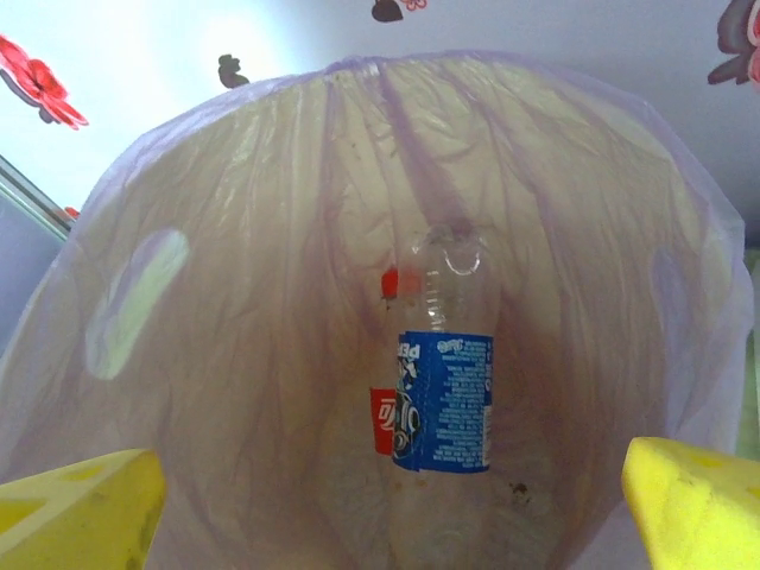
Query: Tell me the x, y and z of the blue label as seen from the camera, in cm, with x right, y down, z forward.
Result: [3.3, 7.9, 25.7]
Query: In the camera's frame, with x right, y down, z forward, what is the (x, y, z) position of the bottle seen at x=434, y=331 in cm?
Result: [2.9, 2.7, 26.9]
